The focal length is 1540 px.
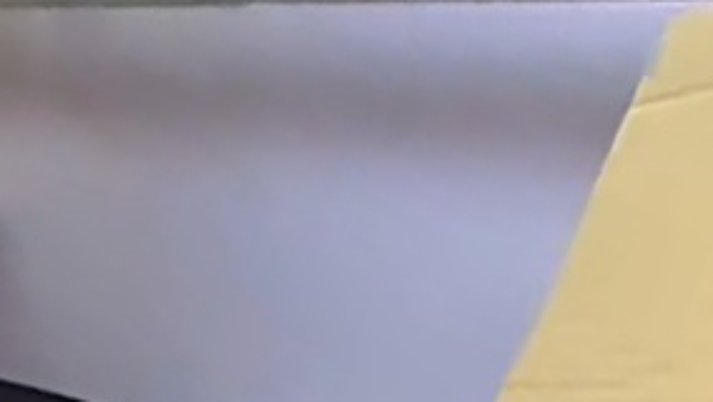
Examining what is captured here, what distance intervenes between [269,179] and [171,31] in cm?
13.8

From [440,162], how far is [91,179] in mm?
271

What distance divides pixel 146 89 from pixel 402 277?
0.250 m

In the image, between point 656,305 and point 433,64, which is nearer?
point 656,305

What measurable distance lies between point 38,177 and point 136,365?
0.547 feet

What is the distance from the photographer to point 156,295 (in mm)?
1210

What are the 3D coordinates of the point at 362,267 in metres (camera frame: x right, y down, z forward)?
(0.005, 0.053, 1.220)

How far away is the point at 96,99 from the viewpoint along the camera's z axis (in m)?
1.175

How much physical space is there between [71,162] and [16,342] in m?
0.149

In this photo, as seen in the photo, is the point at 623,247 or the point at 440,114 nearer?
the point at 623,247

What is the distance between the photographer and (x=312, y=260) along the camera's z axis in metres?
1.212

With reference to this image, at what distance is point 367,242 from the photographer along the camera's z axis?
1.216m

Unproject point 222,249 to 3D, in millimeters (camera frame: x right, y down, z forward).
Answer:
(-105, 38, 1206)

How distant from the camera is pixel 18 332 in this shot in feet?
3.937

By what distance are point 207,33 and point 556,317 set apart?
60.3 centimetres

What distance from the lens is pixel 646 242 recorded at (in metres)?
0.606

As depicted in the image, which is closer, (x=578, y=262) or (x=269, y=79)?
(x=578, y=262)

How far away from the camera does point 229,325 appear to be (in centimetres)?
120.9

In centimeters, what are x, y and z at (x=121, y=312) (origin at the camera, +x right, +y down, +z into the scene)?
(-18.5, 8.8, 121.2)

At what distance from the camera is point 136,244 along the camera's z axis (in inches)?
47.50

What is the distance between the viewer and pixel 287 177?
3.917 feet
